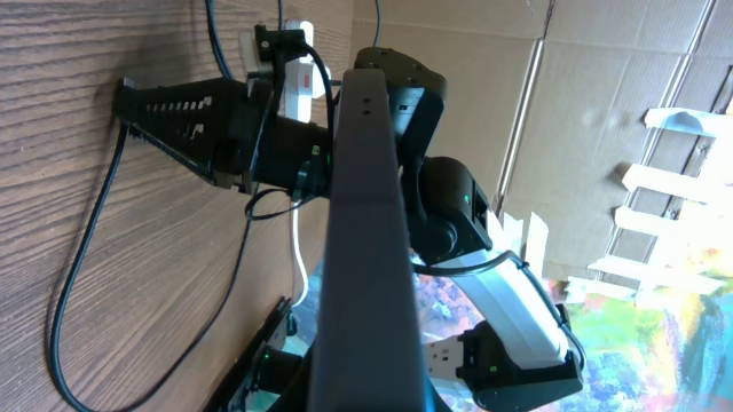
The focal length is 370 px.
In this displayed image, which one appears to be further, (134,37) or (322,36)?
(322,36)

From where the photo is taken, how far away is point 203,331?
45.4 cm

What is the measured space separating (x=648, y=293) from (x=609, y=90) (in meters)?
0.573

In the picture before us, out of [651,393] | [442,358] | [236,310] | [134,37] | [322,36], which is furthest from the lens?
[651,393]

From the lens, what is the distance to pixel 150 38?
0.298 m

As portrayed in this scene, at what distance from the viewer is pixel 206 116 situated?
0.855ft

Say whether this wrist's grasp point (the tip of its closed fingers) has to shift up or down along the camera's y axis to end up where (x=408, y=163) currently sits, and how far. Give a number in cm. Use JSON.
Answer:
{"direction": "up", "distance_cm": 6.7}

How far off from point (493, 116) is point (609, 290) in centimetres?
59.5

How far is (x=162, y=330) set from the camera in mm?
374

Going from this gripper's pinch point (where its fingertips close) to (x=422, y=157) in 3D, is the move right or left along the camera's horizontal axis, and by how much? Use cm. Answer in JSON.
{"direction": "right", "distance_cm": 4.2}

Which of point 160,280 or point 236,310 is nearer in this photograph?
point 160,280

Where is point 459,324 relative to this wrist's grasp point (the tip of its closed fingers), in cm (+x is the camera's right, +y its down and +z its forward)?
(29.1, 33.8, 107.6)

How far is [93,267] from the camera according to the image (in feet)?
0.922

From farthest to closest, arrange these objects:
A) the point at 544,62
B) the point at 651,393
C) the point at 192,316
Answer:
the point at 651,393 > the point at 544,62 > the point at 192,316

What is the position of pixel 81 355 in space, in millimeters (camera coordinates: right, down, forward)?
(-220, 115, 284)

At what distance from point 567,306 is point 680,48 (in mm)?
693

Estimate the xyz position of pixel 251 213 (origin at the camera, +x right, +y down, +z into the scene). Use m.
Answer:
(-0.162, 0.010, 0.519)

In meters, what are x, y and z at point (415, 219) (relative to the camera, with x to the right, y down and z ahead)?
(0.036, 0.010, 0.284)

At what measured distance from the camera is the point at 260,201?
55.6 centimetres

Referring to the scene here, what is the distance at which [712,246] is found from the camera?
931 millimetres

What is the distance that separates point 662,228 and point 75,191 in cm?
117.5

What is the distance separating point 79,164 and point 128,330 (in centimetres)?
15.9

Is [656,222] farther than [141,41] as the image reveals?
Yes

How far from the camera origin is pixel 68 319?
0.875 feet

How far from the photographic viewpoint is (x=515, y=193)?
977mm

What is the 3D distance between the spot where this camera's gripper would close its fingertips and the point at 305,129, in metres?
0.216

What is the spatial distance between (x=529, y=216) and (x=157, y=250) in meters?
0.901
